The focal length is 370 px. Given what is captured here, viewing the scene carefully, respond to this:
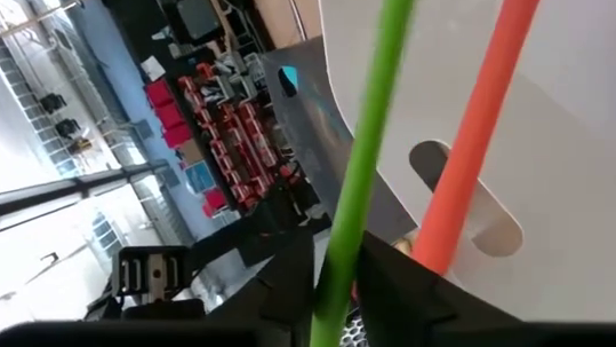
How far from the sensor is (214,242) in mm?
637

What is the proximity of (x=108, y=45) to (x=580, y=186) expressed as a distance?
546.4cm

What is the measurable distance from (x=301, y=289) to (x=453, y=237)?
0.080 m

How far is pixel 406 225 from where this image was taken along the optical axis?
26.6 cm

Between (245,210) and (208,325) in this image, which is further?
(245,210)

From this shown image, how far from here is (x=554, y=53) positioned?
14.9 cm

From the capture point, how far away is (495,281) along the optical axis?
0.133 meters

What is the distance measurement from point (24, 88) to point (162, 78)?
94.96 inches

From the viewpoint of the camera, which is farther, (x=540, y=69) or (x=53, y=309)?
(x=53, y=309)

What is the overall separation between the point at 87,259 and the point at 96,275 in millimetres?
209

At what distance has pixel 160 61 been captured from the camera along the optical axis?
4817 millimetres

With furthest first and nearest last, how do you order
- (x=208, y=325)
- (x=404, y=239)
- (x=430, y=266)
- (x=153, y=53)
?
(x=153, y=53)
(x=404, y=239)
(x=430, y=266)
(x=208, y=325)

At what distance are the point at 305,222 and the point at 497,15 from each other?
58.2cm

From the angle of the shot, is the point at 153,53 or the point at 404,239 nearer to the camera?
the point at 404,239

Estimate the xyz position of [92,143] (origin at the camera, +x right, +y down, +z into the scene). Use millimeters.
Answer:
(-2496, -342, 4198)

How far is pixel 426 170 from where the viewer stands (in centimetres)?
16.0

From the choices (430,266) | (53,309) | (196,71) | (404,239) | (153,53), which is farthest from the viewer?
(153,53)

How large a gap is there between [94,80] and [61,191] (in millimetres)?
2092

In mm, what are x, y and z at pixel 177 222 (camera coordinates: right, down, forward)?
(-1772, 669, 4967)

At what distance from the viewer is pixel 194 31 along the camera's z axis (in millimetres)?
2226

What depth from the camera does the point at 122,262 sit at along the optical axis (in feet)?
0.847

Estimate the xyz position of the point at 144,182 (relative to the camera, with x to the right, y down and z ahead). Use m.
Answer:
(-2.086, 0.118, 4.658)

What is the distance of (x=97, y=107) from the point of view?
435.4 cm
